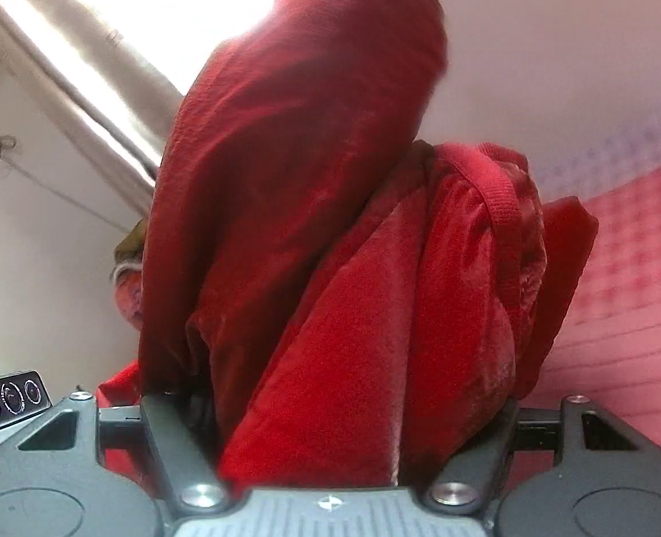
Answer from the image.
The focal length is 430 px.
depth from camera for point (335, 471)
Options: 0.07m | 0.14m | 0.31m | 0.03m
0.07m
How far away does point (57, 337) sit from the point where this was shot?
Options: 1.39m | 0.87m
1.39m
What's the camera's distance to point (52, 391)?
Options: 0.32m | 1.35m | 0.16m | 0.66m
1.35m
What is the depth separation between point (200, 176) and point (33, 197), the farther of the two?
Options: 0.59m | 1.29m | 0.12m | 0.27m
1.29m
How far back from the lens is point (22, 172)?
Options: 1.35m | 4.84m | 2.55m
1.35m
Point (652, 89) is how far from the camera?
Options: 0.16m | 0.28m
0.28m
